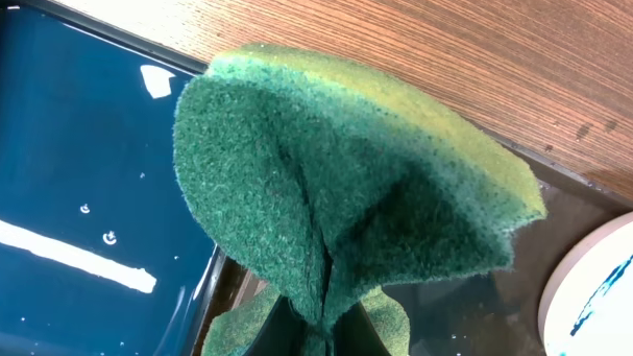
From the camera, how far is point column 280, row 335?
Roughly 64 millimetres
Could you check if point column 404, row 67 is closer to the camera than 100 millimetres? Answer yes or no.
No
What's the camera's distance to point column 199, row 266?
Roughly 254 millimetres
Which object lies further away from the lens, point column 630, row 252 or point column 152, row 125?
Point column 630, row 252
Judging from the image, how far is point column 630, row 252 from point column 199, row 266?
Roughly 349 millimetres
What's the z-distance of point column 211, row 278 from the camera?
Roughly 257 millimetres
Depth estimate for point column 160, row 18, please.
Roughly 220 millimetres
